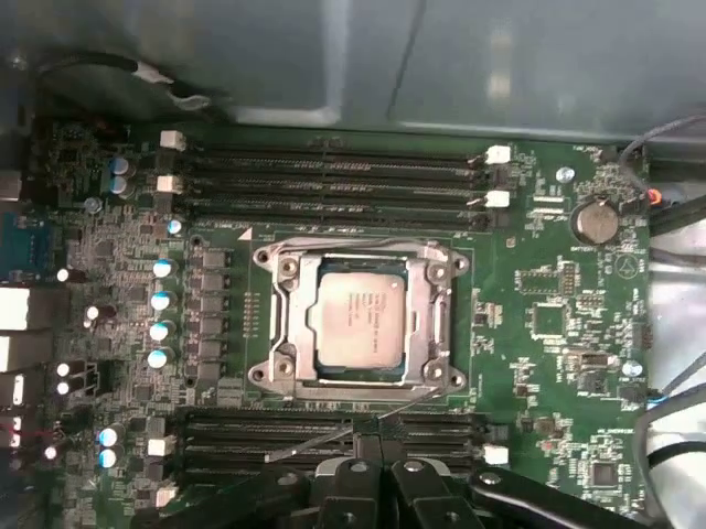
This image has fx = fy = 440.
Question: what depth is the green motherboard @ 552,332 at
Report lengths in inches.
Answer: 8.5 inches.

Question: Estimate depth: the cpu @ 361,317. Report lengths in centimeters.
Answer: 20.5 centimeters.

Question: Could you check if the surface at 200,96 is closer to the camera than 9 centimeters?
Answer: Nope.

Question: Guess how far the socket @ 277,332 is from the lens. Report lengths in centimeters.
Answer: 20.6 centimeters.

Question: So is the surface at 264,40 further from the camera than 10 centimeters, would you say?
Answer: Yep.

